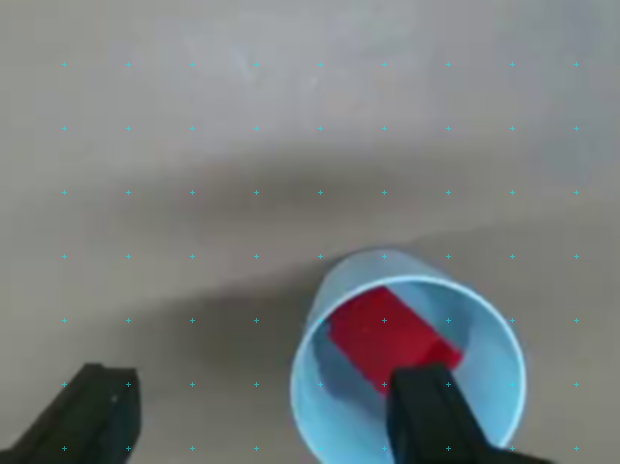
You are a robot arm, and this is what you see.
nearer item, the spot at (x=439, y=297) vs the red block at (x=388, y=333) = the red block at (x=388, y=333)
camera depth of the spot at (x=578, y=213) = 26.6cm
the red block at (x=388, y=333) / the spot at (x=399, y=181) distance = 7.4cm
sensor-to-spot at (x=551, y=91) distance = 25.5cm
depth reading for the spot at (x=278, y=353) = 27.5cm
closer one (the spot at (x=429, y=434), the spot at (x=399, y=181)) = the spot at (x=429, y=434)
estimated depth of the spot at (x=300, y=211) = 26.2cm
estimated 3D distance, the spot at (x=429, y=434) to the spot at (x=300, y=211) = 16.2cm
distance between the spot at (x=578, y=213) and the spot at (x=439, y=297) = 7.6cm
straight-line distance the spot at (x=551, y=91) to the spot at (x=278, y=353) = 17.1cm
